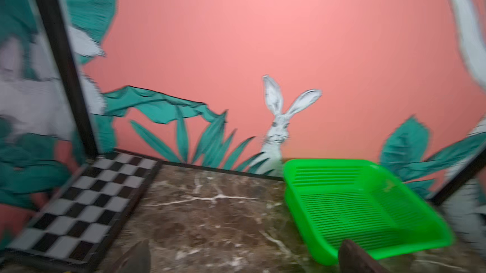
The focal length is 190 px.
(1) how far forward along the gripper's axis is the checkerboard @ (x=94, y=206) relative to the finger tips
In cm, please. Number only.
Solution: 23.3
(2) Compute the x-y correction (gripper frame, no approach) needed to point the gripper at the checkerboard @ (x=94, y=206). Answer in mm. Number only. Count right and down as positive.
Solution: (-308, 204)
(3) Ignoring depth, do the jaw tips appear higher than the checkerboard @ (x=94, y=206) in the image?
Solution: no
